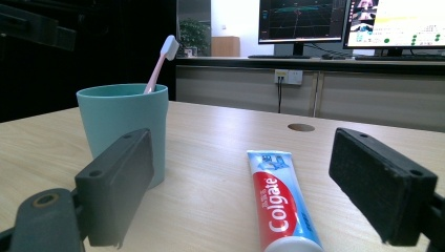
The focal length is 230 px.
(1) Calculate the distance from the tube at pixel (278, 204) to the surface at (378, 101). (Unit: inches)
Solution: 54.5 inches
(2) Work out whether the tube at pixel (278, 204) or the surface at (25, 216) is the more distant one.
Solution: the tube at pixel (278, 204)
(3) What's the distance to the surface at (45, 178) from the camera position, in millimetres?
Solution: 256 millimetres
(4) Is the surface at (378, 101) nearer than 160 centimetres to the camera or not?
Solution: yes
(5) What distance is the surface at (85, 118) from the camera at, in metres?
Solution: 0.207 metres
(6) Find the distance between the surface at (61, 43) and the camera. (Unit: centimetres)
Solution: 25.6 centimetres
